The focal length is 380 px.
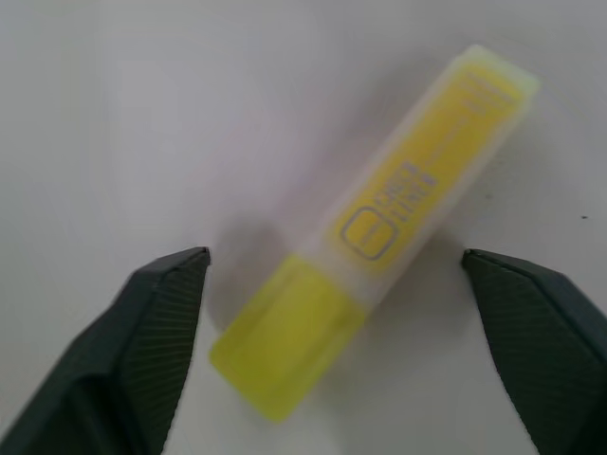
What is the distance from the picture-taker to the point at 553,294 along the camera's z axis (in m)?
0.068

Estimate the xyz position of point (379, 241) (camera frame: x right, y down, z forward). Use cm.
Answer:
(2.0, 0.3, 9.2)

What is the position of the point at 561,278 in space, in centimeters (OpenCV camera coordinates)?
(5.2, 1.0, 7.3)

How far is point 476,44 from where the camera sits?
11.6cm

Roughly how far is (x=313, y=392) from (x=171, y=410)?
41mm

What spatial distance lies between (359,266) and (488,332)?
0.109 ft

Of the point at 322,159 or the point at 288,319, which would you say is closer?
the point at 288,319

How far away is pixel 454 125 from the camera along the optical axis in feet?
0.319

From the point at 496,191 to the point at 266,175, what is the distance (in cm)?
6.7

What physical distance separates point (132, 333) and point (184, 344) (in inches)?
0.85

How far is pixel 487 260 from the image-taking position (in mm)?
87

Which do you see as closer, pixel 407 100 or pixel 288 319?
pixel 288 319

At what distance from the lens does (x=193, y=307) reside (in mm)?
88

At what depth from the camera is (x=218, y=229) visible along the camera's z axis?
0.363 feet

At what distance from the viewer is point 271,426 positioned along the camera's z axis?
0.098m

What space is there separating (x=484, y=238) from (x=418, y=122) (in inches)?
1.48

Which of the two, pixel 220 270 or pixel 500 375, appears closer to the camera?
pixel 500 375

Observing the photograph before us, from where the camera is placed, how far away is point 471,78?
0.328 ft

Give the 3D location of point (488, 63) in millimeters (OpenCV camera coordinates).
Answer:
(52, -44, 101)

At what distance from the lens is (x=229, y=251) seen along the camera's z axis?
4.32 inches

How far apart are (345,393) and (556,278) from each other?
5.7cm
